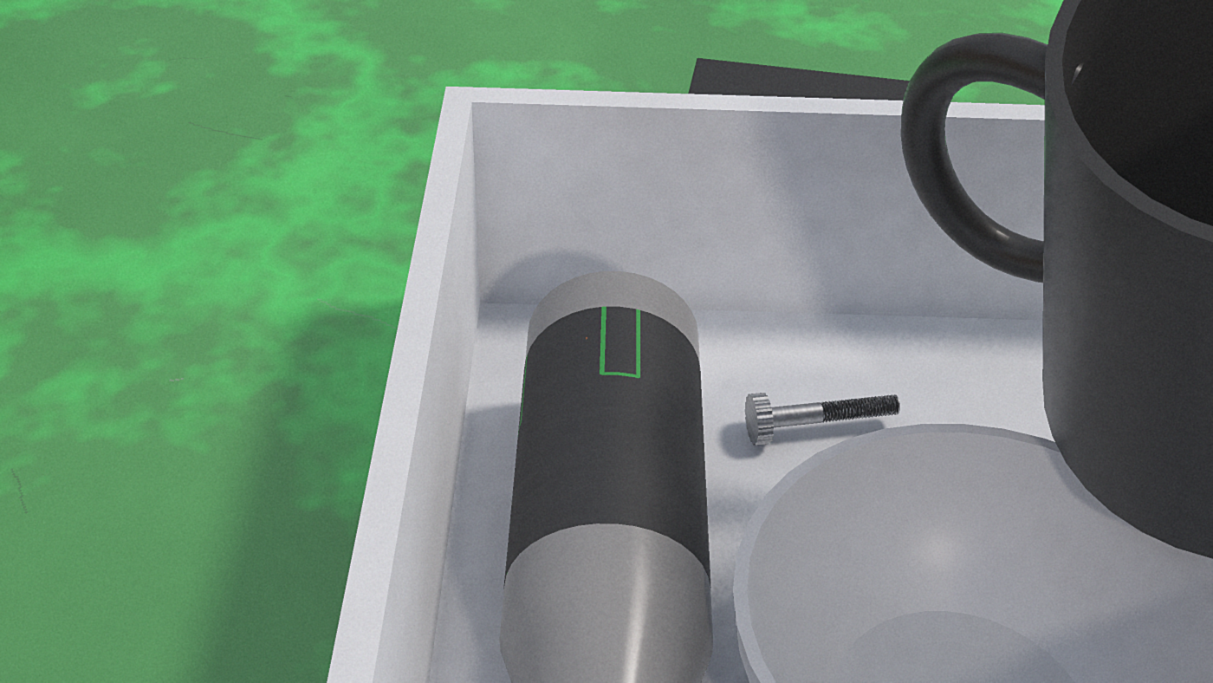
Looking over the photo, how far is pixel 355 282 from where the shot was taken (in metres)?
0.455

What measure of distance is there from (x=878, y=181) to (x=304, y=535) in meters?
0.189

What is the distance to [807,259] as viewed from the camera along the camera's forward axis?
1.414 feet

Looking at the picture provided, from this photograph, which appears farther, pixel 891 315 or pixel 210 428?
pixel 891 315

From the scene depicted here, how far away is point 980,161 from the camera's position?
0.407 meters

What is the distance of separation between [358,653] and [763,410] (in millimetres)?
166

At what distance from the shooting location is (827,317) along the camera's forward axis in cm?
44.3

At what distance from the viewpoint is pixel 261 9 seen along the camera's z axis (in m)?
0.590

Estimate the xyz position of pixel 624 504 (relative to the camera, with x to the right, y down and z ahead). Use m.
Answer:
(0.004, 0.036, 0.317)

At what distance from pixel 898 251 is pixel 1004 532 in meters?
0.108

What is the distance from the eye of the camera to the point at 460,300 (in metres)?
0.384

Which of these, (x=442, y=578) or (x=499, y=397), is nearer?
(x=442, y=578)

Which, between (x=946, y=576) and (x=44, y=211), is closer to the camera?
(x=946, y=576)

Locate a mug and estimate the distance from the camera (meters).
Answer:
(1105, 240), 0.255 meters

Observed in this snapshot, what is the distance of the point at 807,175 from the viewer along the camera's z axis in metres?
0.411

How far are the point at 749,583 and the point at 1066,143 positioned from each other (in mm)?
117

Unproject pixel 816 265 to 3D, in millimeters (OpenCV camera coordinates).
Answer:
(64, -23, 432)

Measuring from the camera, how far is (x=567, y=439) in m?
0.336
